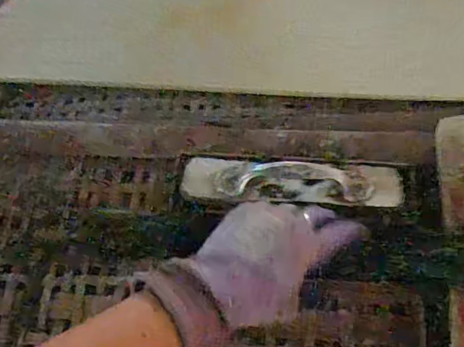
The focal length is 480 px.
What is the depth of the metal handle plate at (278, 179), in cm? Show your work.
Edge pixels: (182, 178), (403, 187)
Physical size ≈ 20.9 cm
Size in the image = √((403 - 182)² + (187 - 178)²) = 221 px
Distance from the camera = focal length · physical size / size in the image = 480 · 20.9 / 221 = 45.4 cm
